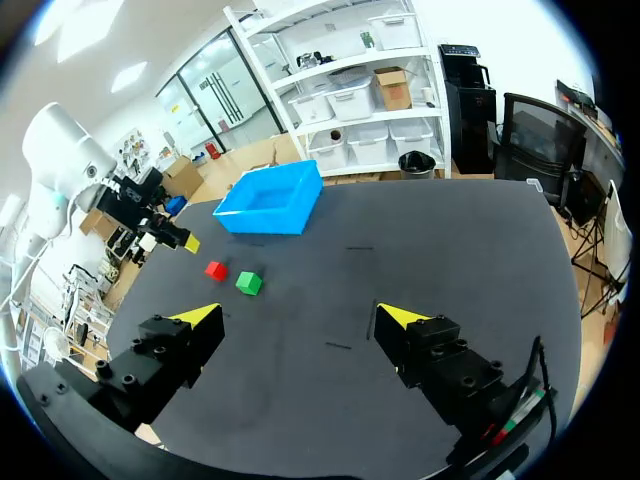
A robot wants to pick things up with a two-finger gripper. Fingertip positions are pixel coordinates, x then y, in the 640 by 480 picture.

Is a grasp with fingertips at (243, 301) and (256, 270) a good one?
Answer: Yes

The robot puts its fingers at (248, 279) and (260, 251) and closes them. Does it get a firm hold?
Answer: No

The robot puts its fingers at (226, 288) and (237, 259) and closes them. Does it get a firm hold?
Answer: No

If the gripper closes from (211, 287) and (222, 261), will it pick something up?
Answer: Yes

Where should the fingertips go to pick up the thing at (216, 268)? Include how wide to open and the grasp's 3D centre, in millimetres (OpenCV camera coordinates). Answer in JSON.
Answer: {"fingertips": [[210, 283], [227, 262]], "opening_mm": 58, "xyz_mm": [-192, 85, 423]}

